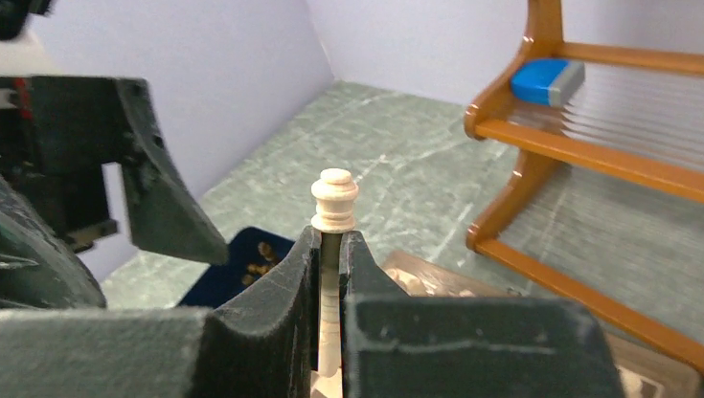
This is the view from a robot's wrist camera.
proximity winner pixel (563, 6) vs pixel (533, 92): pixel (533, 92)
pixel (526, 99) camera range: 378mm
distance pixel (179, 204) to pixel (686, 75): 400mm
lens-to-pixel (243, 286) distance: 580mm
pixel (563, 6) distance from pixel (556, 259): 272mm
pixel (686, 75) distance from lens: 336mm
pixel (556, 259) camera depth: 433mm
